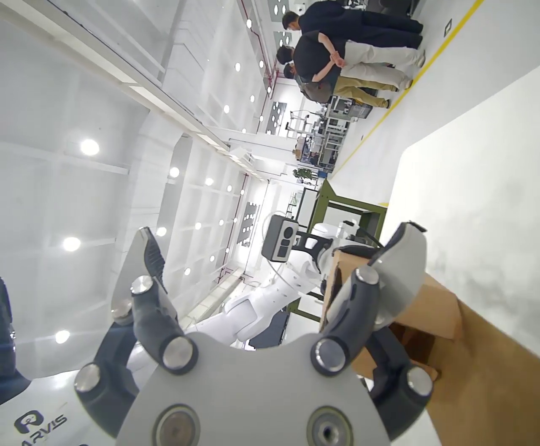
The surface at <269, 113> — depth?
around 677 cm
Need to know the nearer one: the surface at <252, 331> or the surface at <130, 170>.
the surface at <252, 331>
Which has more distance from the camera: the surface at <453, 250> or the surface at <55, 312>?
the surface at <55, 312>
The surface at <270, 87> vs the surface at <120, 251>, which is nearer the lens?
the surface at <120, 251>
